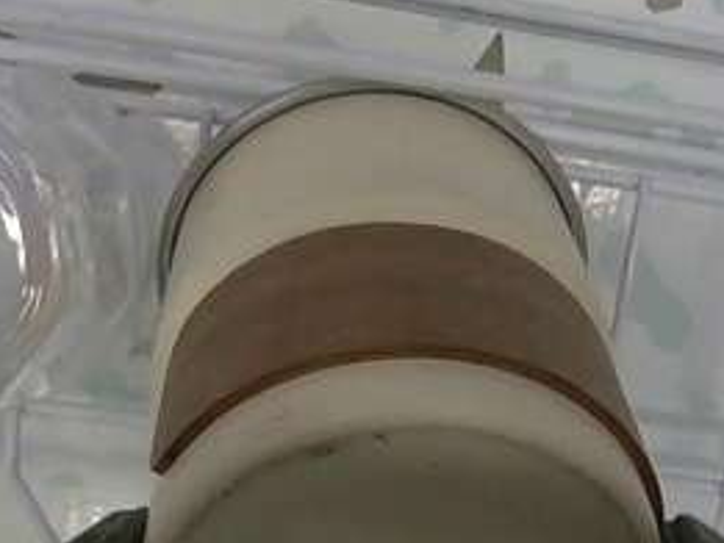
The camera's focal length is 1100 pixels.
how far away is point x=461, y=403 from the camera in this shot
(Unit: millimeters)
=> 116
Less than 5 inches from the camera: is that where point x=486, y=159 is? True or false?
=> False
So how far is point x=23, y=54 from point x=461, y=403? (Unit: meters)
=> 0.157
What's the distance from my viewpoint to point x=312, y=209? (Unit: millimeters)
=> 148
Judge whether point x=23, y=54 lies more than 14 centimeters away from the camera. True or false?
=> True
